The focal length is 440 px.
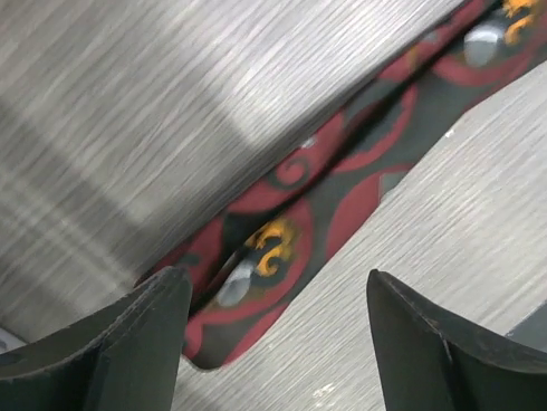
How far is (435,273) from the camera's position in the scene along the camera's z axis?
0.27m

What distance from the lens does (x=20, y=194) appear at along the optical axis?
0.18 metres

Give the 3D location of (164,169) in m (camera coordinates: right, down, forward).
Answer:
(-0.048, -0.016, 0.195)

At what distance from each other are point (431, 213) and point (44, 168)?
0.20 m

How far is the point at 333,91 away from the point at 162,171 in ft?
0.28

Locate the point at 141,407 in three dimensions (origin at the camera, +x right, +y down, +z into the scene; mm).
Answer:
(-30, 46, 99)

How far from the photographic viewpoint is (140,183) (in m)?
0.19

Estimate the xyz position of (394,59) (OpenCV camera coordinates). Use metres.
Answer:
(0.057, -0.068, 0.206)

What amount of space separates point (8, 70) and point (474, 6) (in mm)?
202

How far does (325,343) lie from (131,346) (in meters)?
0.19

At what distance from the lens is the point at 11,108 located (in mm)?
169

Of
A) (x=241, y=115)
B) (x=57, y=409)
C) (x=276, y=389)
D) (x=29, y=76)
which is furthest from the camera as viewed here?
(x=276, y=389)

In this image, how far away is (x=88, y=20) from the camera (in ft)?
0.54

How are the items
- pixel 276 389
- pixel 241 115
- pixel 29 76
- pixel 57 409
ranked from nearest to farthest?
1. pixel 57 409
2. pixel 29 76
3. pixel 241 115
4. pixel 276 389

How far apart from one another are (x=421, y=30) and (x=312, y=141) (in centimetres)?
7.4

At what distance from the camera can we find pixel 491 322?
11.86 inches

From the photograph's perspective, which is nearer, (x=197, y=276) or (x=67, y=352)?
(x=67, y=352)

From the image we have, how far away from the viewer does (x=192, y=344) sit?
198mm

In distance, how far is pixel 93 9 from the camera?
0.17 meters

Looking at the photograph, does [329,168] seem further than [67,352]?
Yes

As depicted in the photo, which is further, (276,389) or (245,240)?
(276,389)

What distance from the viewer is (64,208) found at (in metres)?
0.19

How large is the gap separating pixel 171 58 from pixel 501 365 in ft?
0.53
